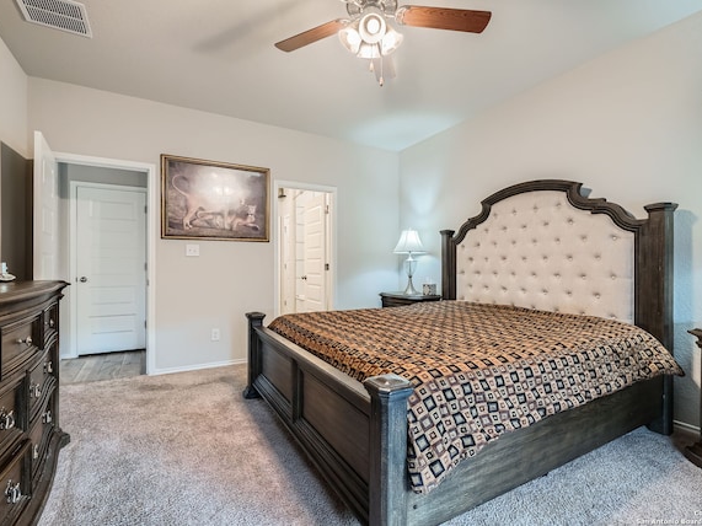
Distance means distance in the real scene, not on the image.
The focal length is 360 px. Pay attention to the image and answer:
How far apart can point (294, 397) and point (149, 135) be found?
285cm

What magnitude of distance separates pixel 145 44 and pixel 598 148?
10.9 ft

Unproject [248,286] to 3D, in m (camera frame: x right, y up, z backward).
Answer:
(-1.09, -0.26, -3.84)

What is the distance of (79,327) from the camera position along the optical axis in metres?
4.18

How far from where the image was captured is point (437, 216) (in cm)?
409

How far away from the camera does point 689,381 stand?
2.18 m

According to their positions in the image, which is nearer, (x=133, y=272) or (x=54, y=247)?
(x=54, y=247)

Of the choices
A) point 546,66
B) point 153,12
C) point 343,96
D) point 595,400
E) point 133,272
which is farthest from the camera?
point 133,272

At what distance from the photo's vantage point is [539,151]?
3017 mm

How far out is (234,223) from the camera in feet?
12.3

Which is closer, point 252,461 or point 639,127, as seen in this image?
point 252,461

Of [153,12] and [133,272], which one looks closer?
[153,12]

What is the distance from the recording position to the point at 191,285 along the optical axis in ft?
11.7

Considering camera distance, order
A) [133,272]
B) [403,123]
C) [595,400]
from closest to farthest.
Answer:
[595,400], [403,123], [133,272]

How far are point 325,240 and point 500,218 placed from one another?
215cm

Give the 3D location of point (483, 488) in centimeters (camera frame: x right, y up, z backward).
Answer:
(53, -89, -140)

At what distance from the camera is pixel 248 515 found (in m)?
1.48

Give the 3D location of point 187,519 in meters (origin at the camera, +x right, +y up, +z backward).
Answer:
(-0.67, -1.04, -1.46)

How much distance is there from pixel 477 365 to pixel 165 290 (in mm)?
3055

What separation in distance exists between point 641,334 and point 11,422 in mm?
2962

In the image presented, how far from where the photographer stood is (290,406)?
2059 mm

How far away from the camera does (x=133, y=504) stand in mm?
1559

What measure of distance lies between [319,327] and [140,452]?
3.89ft
